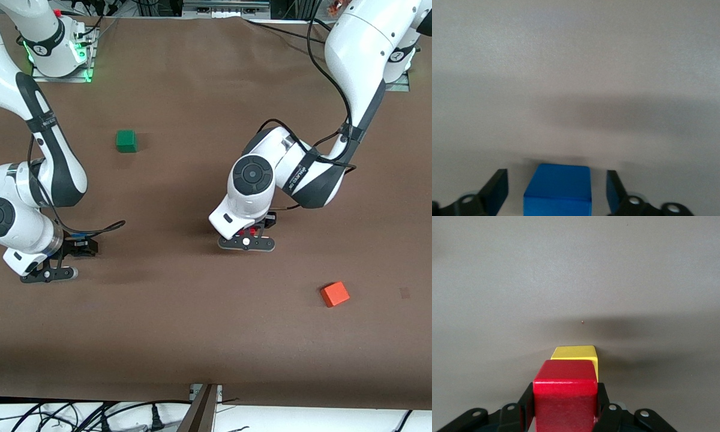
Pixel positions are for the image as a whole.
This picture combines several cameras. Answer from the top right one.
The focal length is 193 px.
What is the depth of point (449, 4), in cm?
17.3
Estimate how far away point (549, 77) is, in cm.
17.9
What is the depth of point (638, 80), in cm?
17.4
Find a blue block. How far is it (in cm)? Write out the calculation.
Location: (556, 193)
Edges: (524, 194), (591, 194)
Span in the image = 591 - 524 = 67 px
Physical span ≈ 5.0 cm
Depth = focal length × physical span / span in the image = 193 × 5.0 / 67 = 14.4 cm
